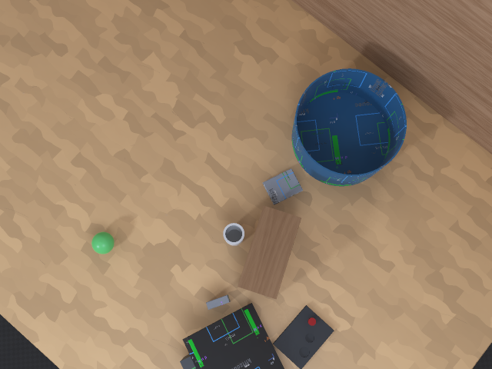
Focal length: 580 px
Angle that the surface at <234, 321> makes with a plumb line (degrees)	56
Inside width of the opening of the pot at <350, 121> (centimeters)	18.4
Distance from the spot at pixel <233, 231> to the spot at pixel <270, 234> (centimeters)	12.2
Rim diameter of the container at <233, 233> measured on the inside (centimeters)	2.9
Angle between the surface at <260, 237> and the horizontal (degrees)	0
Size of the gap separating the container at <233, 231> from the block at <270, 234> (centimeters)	1.6
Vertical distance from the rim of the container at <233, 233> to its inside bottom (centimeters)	5.5
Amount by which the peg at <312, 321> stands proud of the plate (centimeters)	0.9
